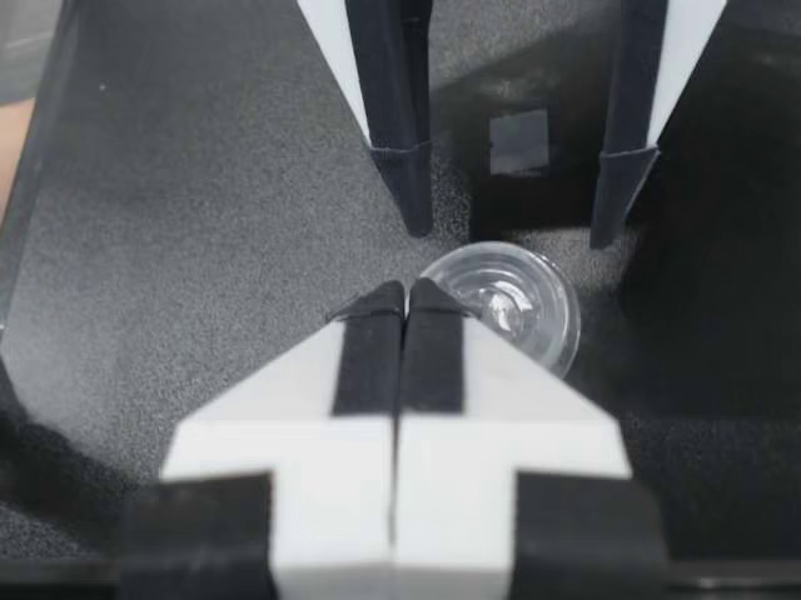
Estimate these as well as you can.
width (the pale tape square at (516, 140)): 1.9 centimeters
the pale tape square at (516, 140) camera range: 25.5 centimeters
